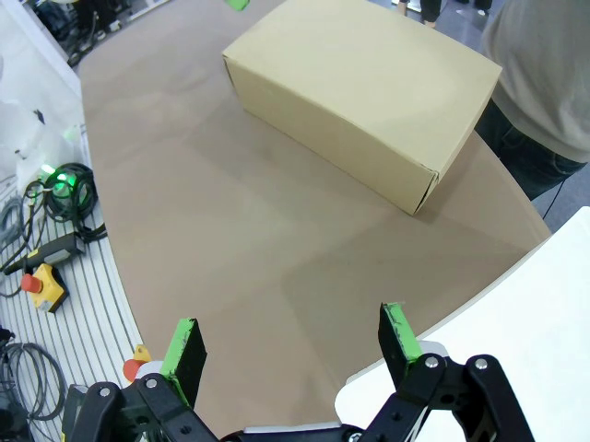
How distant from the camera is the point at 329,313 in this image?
0.406 metres

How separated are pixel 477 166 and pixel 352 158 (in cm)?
20.2

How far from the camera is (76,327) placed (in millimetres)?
576

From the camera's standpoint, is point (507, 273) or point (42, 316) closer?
point (507, 273)

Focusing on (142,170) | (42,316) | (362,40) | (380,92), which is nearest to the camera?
(380,92)

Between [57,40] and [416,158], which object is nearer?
[416,158]

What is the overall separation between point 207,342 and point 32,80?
1.759 meters

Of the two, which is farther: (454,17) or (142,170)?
(454,17)

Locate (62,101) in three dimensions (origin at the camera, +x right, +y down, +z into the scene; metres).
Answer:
(-1.321, -0.713, 1.465)

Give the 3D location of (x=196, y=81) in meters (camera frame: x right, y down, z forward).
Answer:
(-0.186, -0.276, 0.570)

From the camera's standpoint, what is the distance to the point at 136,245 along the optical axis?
0.472m

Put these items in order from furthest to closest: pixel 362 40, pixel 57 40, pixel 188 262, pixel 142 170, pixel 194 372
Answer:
pixel 57 40
pixel 142 170
pixel 188 262
pixel 362 40
pixel 194 372

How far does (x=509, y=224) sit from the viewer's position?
41.1 centimetres

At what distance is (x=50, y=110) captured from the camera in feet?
4.755

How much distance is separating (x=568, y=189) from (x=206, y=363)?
6.064ft

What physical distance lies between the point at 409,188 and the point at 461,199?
0.113m

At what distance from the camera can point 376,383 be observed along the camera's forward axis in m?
0.244

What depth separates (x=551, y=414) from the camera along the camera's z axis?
21.5 cm

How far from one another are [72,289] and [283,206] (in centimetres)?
52.2

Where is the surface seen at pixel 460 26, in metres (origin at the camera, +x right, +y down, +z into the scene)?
(1.148, -1.398, 1.813)

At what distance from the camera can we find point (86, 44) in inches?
86.30

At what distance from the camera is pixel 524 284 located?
0.838ft

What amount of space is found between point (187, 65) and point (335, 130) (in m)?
0.390
